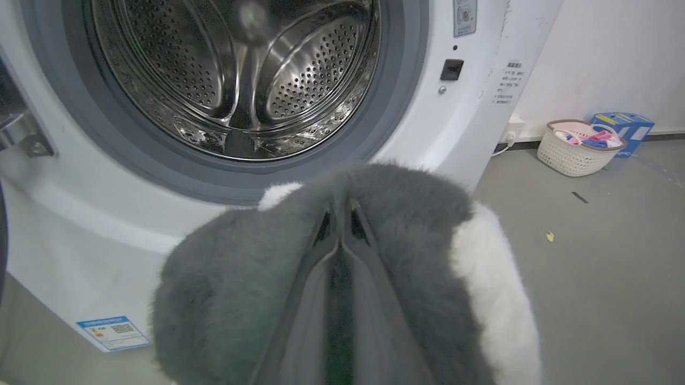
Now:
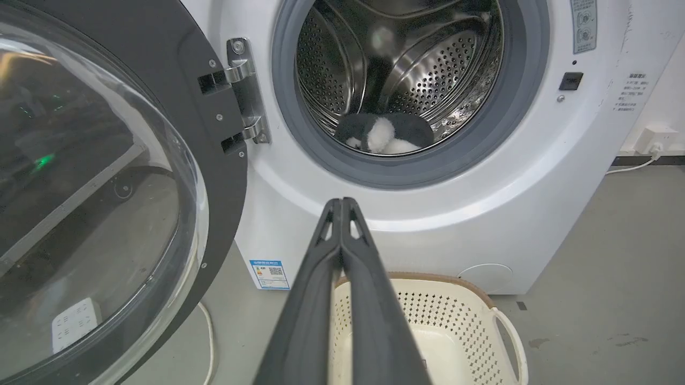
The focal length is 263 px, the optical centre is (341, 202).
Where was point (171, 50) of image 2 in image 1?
out of view
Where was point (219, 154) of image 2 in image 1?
out of view
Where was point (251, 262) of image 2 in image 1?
[81, 324]
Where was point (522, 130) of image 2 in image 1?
[406, 126]
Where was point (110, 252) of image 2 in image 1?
out of view
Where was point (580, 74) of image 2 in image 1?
[460, 61]
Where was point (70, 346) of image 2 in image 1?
out of view
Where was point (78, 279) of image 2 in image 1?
out of view
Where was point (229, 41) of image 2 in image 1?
out of view
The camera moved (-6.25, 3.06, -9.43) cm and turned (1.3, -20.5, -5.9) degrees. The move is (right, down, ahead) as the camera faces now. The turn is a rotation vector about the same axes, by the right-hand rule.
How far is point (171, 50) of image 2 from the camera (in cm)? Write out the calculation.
Match in image 1: out of view, so can't triangulate
Depth: about 26.5 cm
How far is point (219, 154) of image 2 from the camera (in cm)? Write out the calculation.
Match in image 1: out of view, so can't triangulate
Depth: about 34.5 cm
